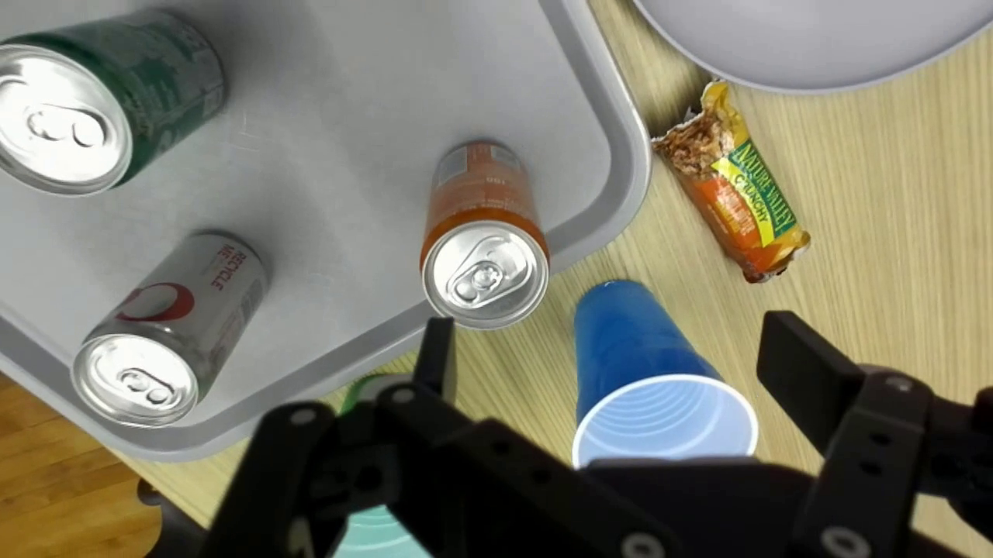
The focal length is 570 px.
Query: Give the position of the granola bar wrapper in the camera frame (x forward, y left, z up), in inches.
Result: 12.4, -5.1, 1.9
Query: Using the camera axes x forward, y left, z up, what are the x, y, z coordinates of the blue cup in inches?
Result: 11.7, -2.7, -1.6
